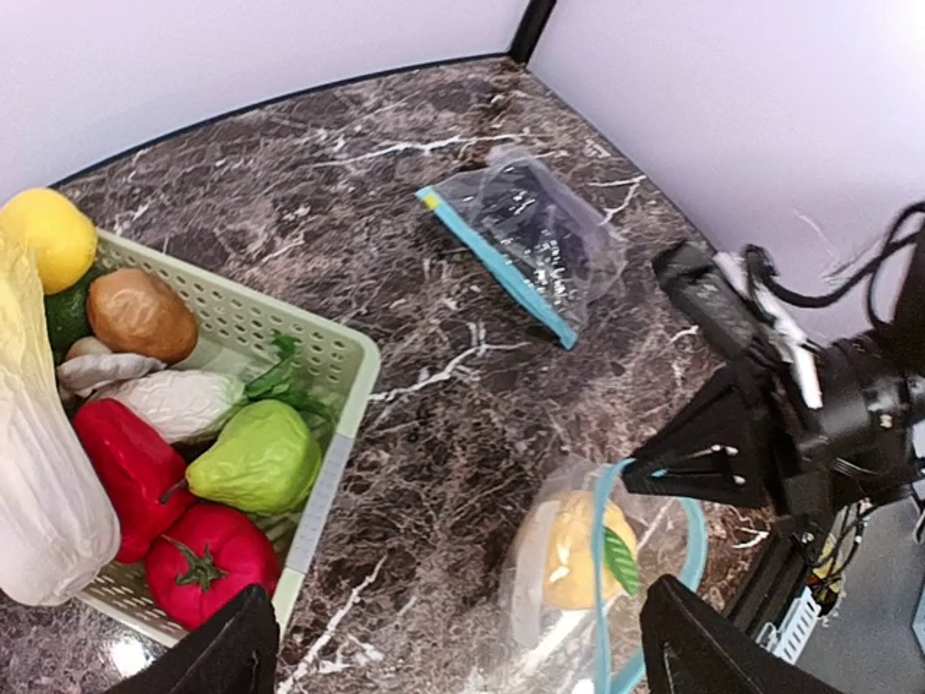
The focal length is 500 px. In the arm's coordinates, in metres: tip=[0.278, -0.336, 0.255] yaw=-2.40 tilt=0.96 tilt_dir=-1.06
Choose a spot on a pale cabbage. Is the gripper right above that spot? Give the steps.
Pale cabbage: at (59, 524)
Spot straight below the gripper: (348, 601)
Gap right in the picture ~ -0.143 m
Gap up in the picture ~ 0.014 m
Picture right, in the arm's axes = (cos(yaw), sin(yaw)) = (cos(-2.40), sin(-2.40)) = (-0.737, -0.675)
Picture up, in the arm's axes = (-sin(yaw), cos(yaw)) = (0.675, -0.737)
Move = gap right * picture right + gap up * picture up = -0.143 * (-0.737, -0.675) + 0.014 * (0.675, -0.737) = (0.115, 0.086) m
New position = tip + move = (0.278, -0.336) + (0.115, 0.086) = (0.393, -0.250) m
Distance to move = sqrt(0.115**2 + 0.086**2) = 0.144 m
Lined up (within 0.02 m)? 0.144 >= 0.02, so no
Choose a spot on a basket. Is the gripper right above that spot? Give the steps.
Basket: at (239, 318)
Spot straight below the gripper: (348, 601)
Gap right in the picture ~ -0.092 m
Gap up in the picture ~ 0.174 m
Picture right, in the arm's axes = (cos(yaw), sin(yaw)) = (cos(-2.40), sin(-2.40)) = (-0.737, -0.675)
Picture up, in the arm's axes = (-sin(yaw), cos(yaw)) = (0.675, -0.737)
Move = gap right * picture right + gap up * picture up = -0.092 * (-0.737, -0.675) + 0.174 * (0.675, -0.737) = (0.185, -0.066) m
New position = tip + move = (0.278, -0.336) + (0.185, -0.066) = (0.463, -0.402) m
Distance to move = sqrt(0.185**2 + (-0.066)**2) = 0.196 m
Lined up (within 0.02 m)? 0.196 >= 0.02, so no
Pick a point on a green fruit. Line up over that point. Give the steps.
Green fruit: at (262, 466)
Spot straight below the gripper: (348, 601)
Gap right in the picture ~ -0.059 m
Gap up in the picture ~ 0.072 m
Picture right, in the arm's axes = (cos(yaw), sin(yaw)) = (cos(-2.40), sin(-2.40)) = (-0.737, -0.675)
Picture up, in the arm's axes = (-sin(yaw), cos(yaw)) = (0.675, -0.737)
Move = gap right * picture right + gap up * picture up = -0.059 * (-0.737, -0.675) + 0.072 * (0.675, -0.737) = (0.092, -0.013) m
New position = tip + move = (0.278, -0.336) + (0.092, -0.013) = (0.370, -0.349) m
Distance to move = sqrt(0.092**2 + (-0.013)**2) = 0.093 m
Lined up before moving (within 0.02 m)? 0.093 >= 0.02, so no
